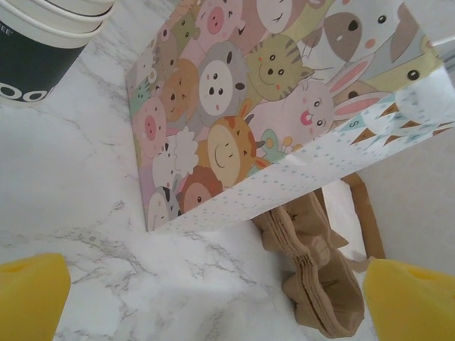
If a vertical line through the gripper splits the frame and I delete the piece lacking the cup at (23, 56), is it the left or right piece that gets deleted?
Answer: Right.
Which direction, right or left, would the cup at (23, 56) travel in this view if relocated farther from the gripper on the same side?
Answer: Left.
